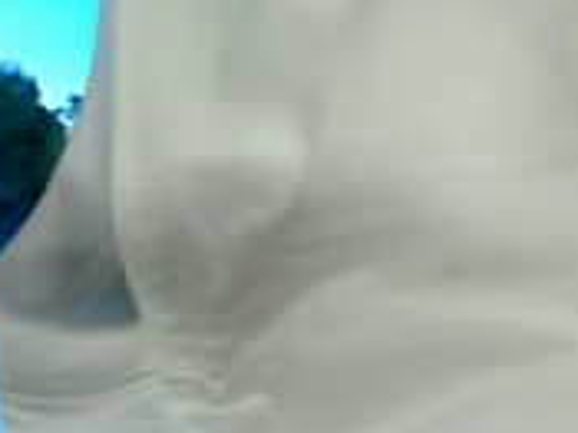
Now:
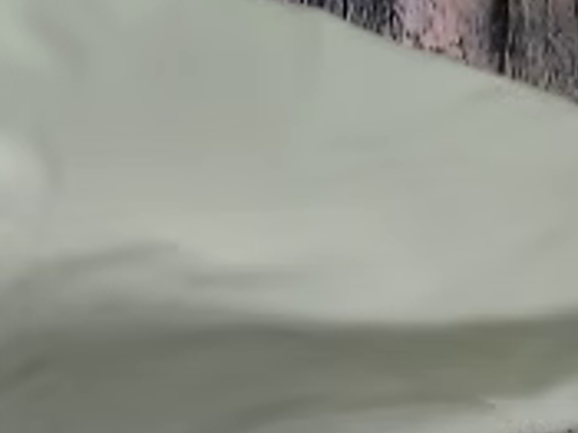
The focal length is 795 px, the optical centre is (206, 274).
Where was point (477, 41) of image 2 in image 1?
out of view
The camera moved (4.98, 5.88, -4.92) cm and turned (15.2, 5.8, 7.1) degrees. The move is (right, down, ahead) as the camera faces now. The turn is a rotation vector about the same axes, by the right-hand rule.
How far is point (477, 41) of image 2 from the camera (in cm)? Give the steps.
Match in image 1: out of view, so can't triangulate
Depth ≈ 34.0 cm
